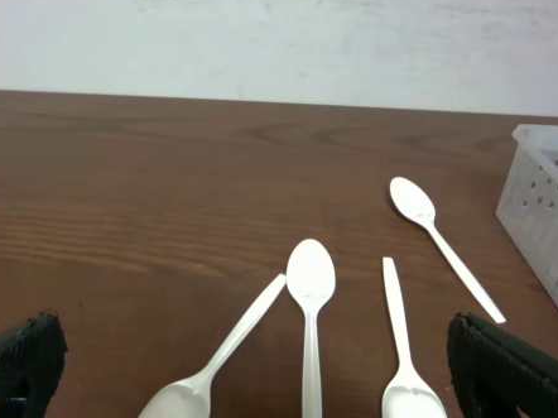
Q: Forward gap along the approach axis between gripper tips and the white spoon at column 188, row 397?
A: 9.0 centimeters
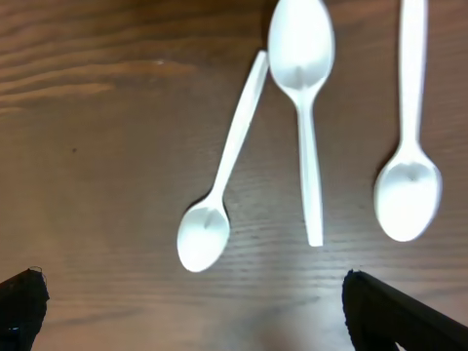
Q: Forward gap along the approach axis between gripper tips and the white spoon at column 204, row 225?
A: 12.0 centimeters
